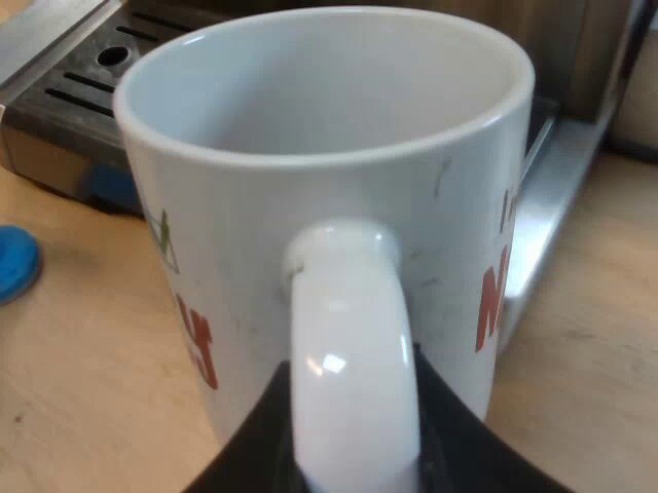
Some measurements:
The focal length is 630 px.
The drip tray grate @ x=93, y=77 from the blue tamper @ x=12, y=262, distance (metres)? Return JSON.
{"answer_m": 0.115}
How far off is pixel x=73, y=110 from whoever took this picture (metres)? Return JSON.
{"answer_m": 0.352}
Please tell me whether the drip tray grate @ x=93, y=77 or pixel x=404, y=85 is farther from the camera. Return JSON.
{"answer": "drip tray grate @ x=93, y=77"}
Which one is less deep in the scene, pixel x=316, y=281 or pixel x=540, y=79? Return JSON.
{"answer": "pixel x=316, y=281"}
